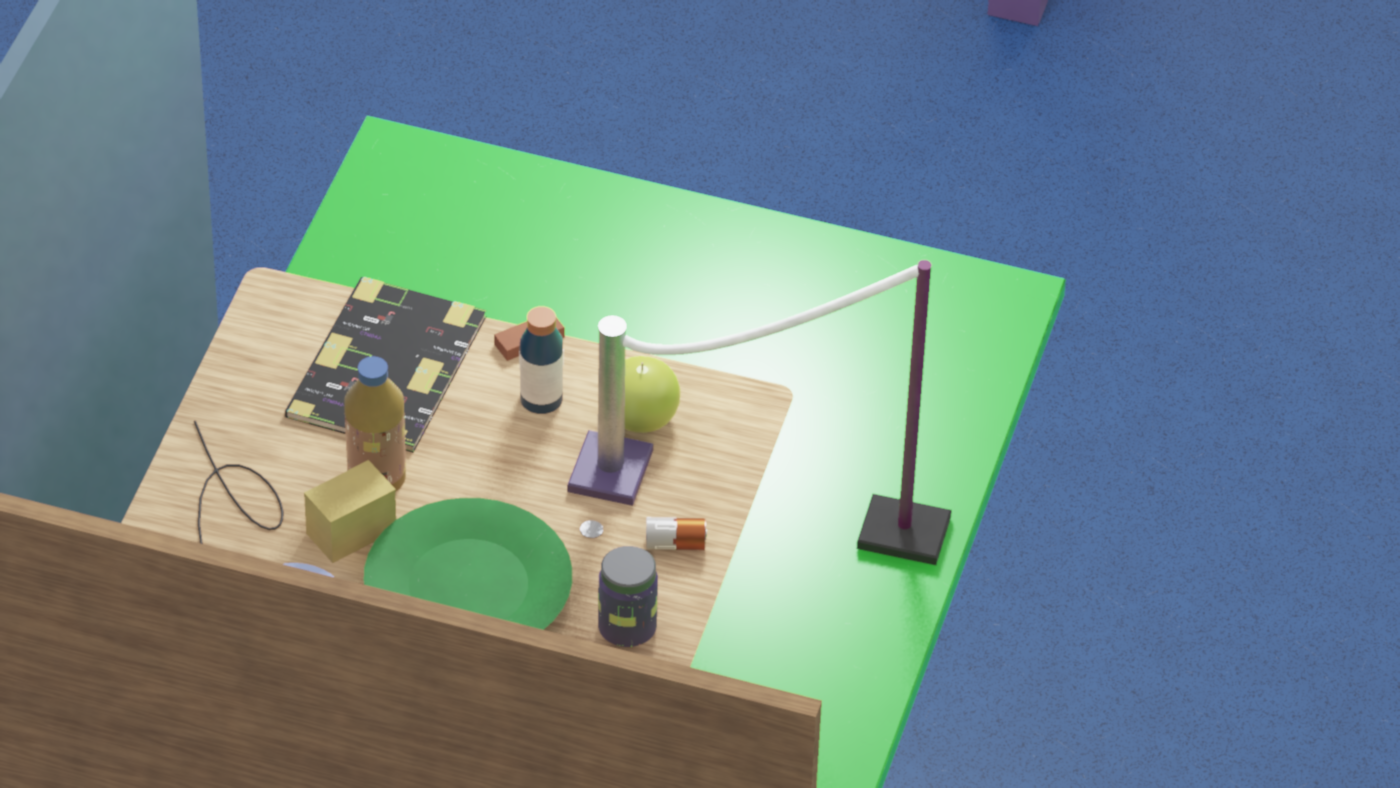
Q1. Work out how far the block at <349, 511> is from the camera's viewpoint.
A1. The block at <349, 511> sits about 5.17 m away.

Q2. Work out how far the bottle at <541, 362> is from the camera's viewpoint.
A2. The bottle at <541, 362> sits about 5.30 m away.

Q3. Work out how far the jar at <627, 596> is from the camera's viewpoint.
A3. The jar at <627, 596> sits about 5.08 m away.

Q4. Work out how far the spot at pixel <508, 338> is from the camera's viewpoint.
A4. The spot at pixel <508, 338> sits about 5.41 m away.

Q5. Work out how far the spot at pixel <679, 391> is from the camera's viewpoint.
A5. The spot at pixel <679, 391> sits about 5.32 m away.

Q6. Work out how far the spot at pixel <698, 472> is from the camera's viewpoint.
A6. The spot at pixel <698, 472> sits about 5.30 m away.

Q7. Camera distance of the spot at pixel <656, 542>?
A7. Depth: 5.21 m.

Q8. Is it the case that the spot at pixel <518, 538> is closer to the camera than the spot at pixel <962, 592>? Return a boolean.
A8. True

